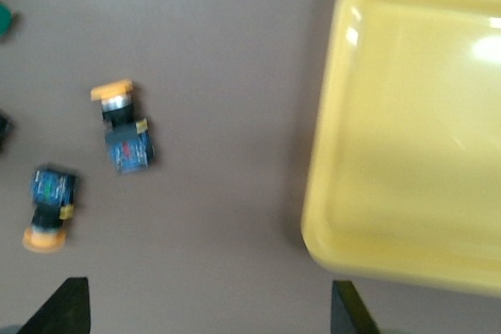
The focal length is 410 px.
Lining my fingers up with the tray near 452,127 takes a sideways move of 20 cm right.
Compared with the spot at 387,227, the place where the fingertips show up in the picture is lower.
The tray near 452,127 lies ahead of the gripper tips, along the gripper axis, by 21 cm.
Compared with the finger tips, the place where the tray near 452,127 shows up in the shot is higher.
